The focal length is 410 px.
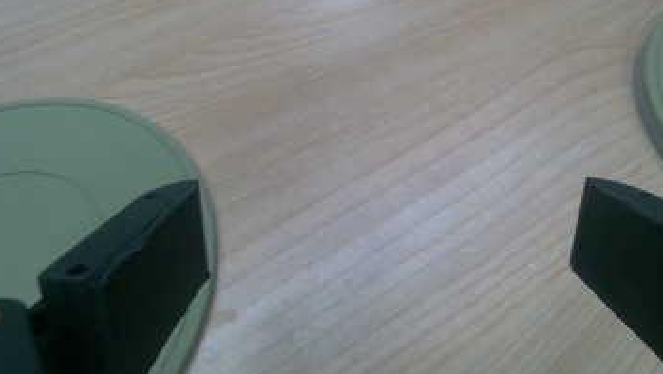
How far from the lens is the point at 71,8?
22.1 centimetres

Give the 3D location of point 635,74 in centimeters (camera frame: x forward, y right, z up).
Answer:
(19.8, 15.2, 5.6)

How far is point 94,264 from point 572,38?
9.32 inches

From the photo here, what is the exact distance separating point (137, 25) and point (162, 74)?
38 millimetres

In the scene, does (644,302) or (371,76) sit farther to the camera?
(371,76)

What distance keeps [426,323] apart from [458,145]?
0.079 metres

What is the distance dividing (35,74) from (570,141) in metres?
0.255

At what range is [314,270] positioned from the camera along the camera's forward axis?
0.158m

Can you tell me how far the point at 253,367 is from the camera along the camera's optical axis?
144mm

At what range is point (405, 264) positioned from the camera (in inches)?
6.25

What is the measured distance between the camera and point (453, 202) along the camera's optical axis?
17.0cm

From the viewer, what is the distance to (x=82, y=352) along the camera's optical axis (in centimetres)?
6.3

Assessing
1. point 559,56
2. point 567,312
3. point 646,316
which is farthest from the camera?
point 559,56

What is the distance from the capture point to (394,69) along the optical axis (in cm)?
20.1

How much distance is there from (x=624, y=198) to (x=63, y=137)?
202 mm

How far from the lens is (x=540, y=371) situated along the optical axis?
14.2 centimetres

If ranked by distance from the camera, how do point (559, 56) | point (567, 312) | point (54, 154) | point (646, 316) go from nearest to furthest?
point (646, 316) → point (567, 312) → point (54, 154) → point (559, 56)

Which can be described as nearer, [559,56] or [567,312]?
[567,312]

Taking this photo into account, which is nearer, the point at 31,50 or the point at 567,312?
the point at 567,312

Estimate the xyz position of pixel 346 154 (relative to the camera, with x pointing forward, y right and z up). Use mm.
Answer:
(180, 7, 14)

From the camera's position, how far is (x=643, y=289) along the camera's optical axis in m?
0.077

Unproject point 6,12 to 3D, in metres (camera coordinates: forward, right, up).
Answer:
(0.219, -0.171, 0.092)
